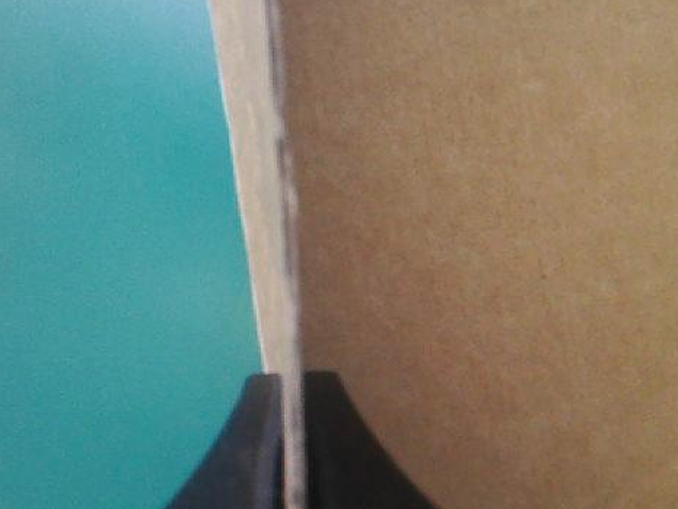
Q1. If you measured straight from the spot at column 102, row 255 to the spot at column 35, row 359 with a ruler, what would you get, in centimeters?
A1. Approx. 8.8 cm.

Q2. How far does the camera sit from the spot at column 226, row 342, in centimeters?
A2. Approx. 35.9 cm.

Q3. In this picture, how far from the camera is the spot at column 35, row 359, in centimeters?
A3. Approx. 42.5 cm.

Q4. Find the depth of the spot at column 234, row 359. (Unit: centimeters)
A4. Approx. 35.7 cm.

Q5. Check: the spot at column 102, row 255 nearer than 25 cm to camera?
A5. No.

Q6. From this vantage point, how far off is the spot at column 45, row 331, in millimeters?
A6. Approx. 418 mm.

